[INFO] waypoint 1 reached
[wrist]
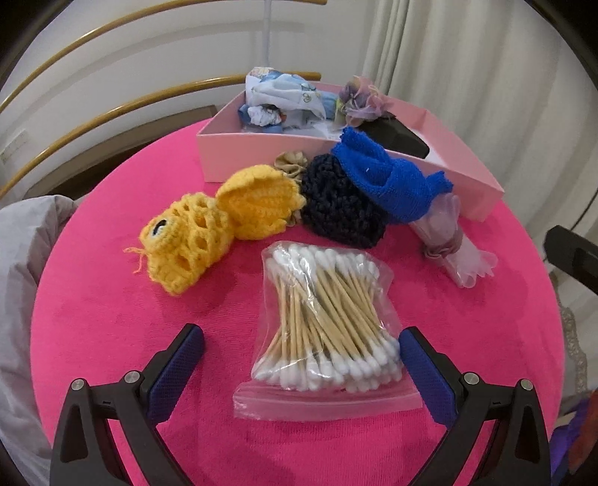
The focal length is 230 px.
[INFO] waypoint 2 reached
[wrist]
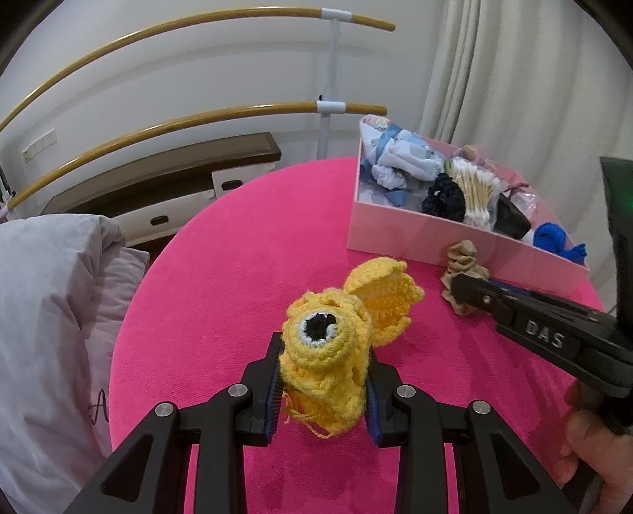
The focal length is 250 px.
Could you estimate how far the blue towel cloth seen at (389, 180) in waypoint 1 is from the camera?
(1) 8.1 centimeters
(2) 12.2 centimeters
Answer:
2
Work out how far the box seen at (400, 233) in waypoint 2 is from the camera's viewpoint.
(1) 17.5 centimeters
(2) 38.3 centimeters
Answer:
1
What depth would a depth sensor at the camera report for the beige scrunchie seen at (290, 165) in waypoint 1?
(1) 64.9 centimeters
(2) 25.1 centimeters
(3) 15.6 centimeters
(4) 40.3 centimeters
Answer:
3
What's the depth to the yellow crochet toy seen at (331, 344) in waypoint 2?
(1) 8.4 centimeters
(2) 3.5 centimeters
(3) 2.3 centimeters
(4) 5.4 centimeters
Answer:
1
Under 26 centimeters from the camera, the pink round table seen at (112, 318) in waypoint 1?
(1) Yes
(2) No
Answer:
1
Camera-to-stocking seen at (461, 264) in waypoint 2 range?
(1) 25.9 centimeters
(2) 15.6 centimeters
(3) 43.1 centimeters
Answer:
2
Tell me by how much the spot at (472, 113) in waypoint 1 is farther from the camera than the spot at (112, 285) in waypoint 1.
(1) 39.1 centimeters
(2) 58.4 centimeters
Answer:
2
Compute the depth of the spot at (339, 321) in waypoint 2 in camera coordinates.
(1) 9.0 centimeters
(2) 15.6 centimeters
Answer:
1
